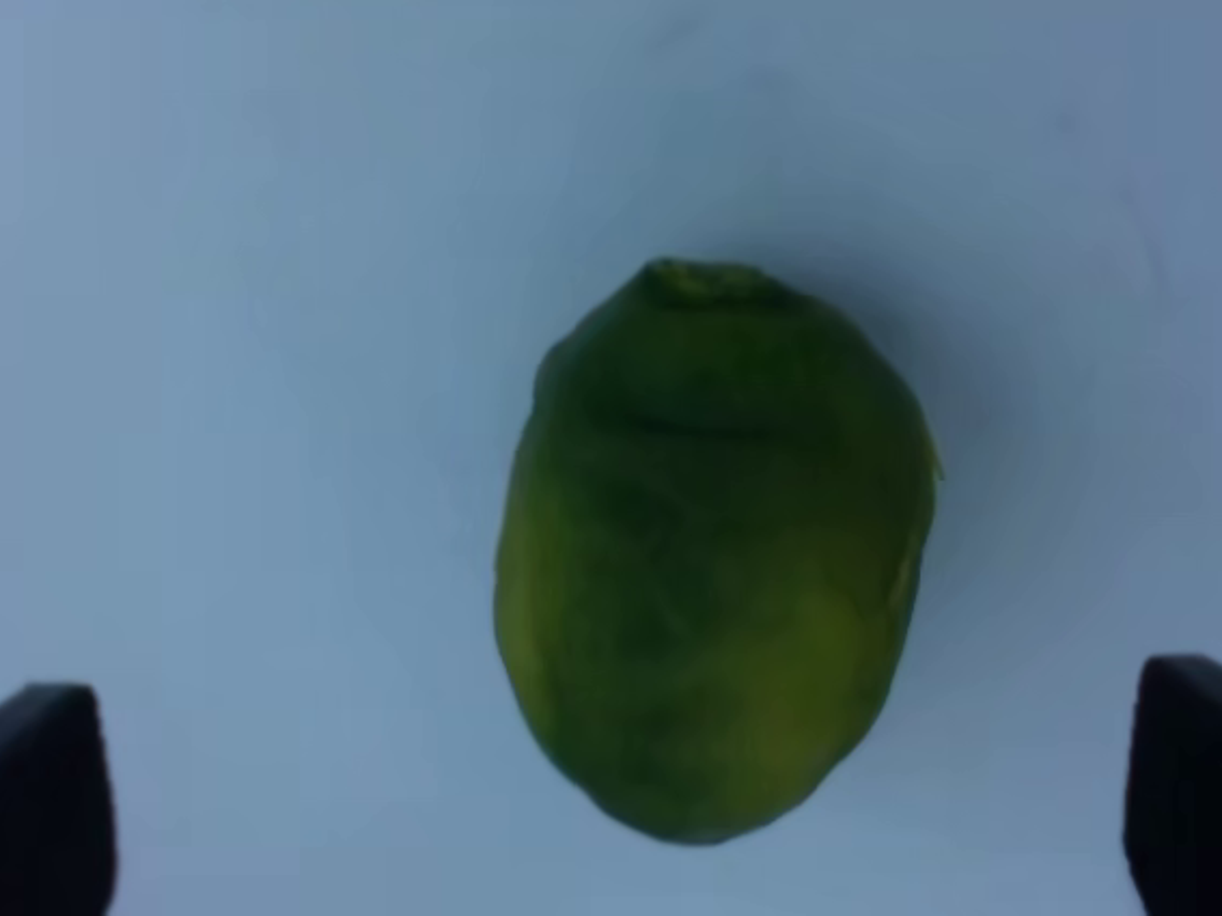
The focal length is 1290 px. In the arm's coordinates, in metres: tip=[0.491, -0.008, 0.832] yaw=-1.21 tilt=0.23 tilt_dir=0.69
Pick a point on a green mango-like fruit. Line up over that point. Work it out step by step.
Green mango-like fruit: at (716, 518)
Going straight down, the gripper lands at: (636, 584)
Error right in the picture ≈ 0.009 m
Error up in the picture ≈ 0.008 m
Picture right, in the arm's axes = (cos(yaw), sin(yaw)) = (cos(-1.21), sin(-1.21)) = (0.353, -0.936)
Picture up, in the arm's axes = (-sin(yaw), cos(yaw)) = (0.936, 0.353)
Move = error right × picture right + error up × picture up = 0.009 × (0.353, -0.936) + 0.008 × (0.936, 0.353) = (0.011, -0.006) m
Goal = tip + move = (0.491, -0.008) + (0.011, -0.006) = (0.502, -0.014) m
Length of the move = √(0.011² + (-0.006)²) = 0.013 m
Lined up to begin with (within 0.02 m)? 0.013 < 0.02, so yes
